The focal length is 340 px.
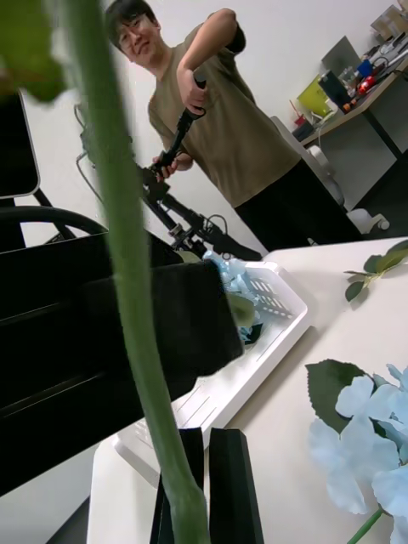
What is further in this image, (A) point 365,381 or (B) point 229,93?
(B) point 229,93

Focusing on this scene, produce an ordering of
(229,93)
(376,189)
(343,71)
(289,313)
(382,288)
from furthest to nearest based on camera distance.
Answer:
1. (376,189)
2. (343,71)
3. (229,93)
4. (289,313)
5. (382,288)

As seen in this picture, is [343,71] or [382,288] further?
[343,71]

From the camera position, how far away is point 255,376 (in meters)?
0.488

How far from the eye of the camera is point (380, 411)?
0.224 metres

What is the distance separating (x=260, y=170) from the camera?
1.264 m

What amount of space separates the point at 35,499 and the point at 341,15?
149.83 inches

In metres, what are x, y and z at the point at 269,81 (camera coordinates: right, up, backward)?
(0.474, 1.297, -2.238)

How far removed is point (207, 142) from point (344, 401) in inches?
47.40

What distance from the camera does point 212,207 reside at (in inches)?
89.63

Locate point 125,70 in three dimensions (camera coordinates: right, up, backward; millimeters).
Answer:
(-444, 1216, -1981)

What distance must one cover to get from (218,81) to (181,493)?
131.3 cm

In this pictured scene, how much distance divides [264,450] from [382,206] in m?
2.287

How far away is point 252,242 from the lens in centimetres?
238.2

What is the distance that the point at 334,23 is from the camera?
226.8 centimetres

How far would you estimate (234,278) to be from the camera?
0.637 metres

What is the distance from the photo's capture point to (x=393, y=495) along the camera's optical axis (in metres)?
0.187

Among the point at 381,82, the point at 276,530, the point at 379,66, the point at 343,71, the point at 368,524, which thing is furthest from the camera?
the point at 343,71

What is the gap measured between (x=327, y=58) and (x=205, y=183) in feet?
3.946

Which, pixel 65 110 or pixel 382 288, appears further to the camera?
pixel 65 110

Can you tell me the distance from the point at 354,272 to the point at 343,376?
292mm

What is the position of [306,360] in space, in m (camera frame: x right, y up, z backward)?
(0.155, -0.128, -0.485)

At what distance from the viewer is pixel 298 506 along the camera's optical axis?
0.328 m
